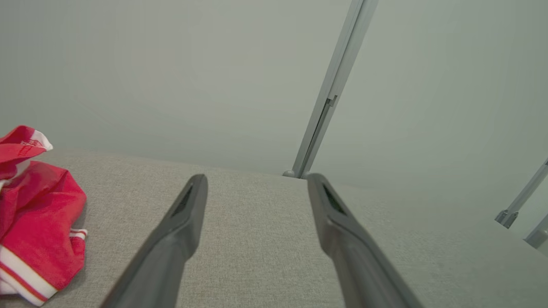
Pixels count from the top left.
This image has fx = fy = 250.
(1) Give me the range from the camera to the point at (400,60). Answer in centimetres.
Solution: 74.9
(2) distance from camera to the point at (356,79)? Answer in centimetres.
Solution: 75.2
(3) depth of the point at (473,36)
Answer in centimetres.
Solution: 75.2
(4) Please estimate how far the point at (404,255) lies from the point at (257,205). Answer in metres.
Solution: 0.229
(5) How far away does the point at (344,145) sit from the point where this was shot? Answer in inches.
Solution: 33.0
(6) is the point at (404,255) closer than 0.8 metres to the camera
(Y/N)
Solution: Y
